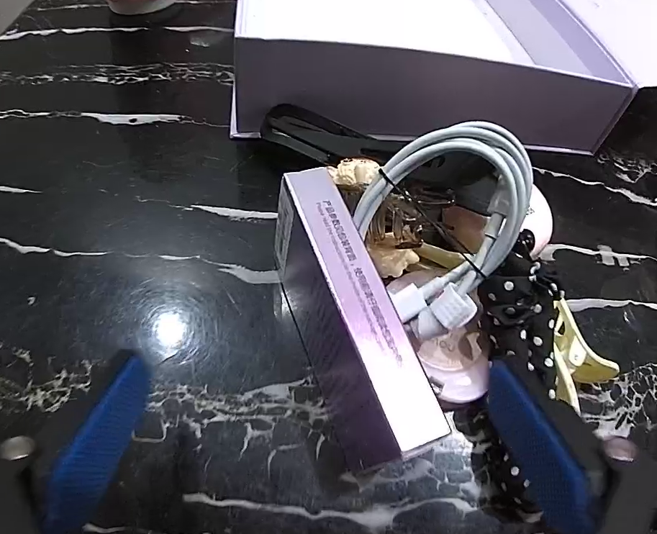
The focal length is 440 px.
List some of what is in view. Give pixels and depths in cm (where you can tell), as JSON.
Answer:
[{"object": "coiled white cable", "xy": [453, 213]}, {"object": "long purple box", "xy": [352, 314], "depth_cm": 11.3}, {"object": "open lavender gift box", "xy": [388, 62], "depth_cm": 17.4}]

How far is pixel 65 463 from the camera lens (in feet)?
0.20

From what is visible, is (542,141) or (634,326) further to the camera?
(542,141)

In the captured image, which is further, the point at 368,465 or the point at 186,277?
the point at 186,277

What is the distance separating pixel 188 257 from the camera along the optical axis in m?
0.17

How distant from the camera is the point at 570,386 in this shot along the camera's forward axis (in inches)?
5.54

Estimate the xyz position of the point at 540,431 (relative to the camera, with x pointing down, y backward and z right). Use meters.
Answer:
(0.036, -0.082, 0.045)

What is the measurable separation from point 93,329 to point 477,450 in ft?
0.49

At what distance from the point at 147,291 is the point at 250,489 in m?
0.08

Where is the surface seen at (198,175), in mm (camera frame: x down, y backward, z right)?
(-41, -191, -59)

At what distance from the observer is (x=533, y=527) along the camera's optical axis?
0.430ft

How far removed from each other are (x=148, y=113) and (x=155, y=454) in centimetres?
16.7

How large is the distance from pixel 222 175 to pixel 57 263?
0.08 m

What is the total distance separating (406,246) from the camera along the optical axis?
0.16 meters

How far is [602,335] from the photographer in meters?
0.18

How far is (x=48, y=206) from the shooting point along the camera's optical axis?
0.17 m

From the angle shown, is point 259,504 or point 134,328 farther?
point 134,328

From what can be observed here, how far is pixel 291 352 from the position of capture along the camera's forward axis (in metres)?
0.16
